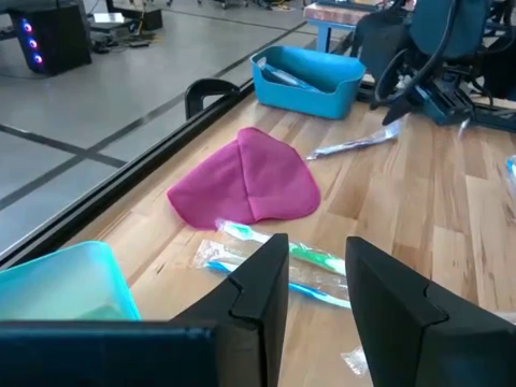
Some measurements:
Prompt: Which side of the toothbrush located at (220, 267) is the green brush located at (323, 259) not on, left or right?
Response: left

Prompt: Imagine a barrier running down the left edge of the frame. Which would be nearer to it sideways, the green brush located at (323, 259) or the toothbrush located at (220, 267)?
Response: the toothbrush

